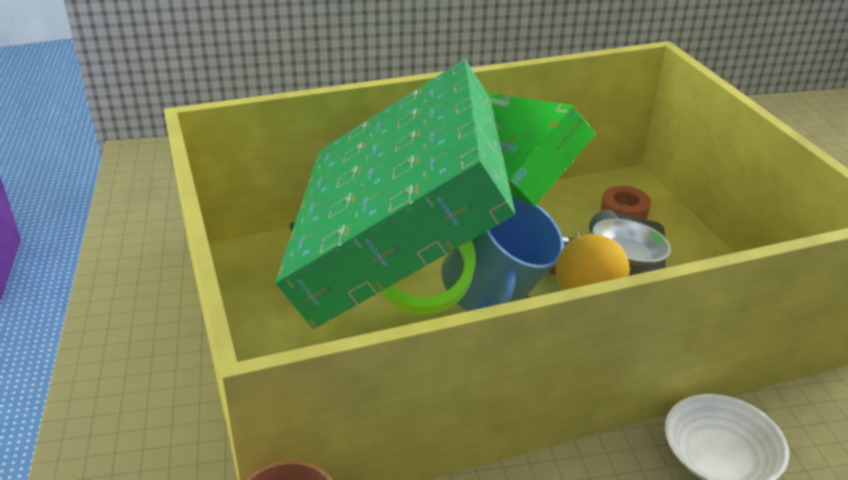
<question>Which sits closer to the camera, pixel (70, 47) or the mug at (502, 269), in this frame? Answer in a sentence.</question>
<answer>The mug at (502, 269) is in front.</answer>
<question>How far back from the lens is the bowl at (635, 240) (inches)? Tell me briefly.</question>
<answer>Depth: 33.8 in.</answer>
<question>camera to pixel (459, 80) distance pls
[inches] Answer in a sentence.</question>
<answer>I'd say 32.1 in.</answer>
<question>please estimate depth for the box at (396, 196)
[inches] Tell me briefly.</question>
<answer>Somewhere near 25.7 in.</answer>
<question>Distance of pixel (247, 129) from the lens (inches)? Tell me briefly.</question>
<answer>Roughly 35.6 in.</answer>
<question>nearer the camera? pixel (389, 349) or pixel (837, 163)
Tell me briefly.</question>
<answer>Should be pixel (389, 349).</answer>
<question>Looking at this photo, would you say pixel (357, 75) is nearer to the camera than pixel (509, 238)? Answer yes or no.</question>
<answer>No</answer>
